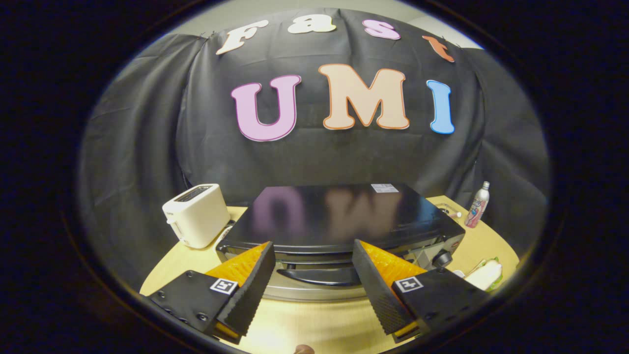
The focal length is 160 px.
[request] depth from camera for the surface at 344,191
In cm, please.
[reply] 30.8 centimetres
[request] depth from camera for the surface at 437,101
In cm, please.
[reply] 49.2 centimetres
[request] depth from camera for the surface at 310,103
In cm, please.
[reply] 52.9 centimetres
